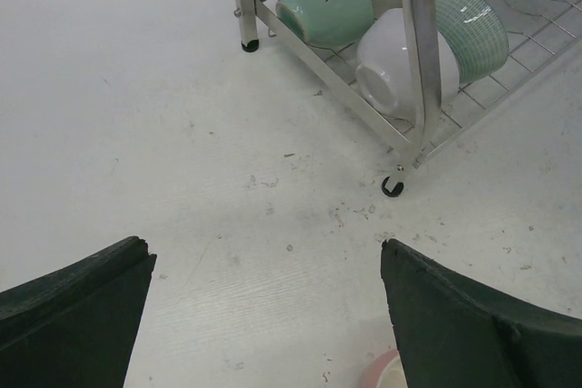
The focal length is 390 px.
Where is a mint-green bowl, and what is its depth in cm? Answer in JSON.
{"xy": [471, 28], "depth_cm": 35.8}
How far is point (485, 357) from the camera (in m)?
0.07
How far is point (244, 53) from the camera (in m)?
0.51
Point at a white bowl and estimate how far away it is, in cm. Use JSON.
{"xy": [383, 73], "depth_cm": 35.8}
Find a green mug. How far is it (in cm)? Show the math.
Position in the image: (325, 10)
Endpoints: (277, 13), (374, 13)
Span in pixels = 374 - 277 = 97 px
True span ~ 9.9 cm
Distance = focal length * true span / span in pixels = 390 * 9.9 / 97 = 39.8 cm
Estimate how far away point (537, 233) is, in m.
0.41
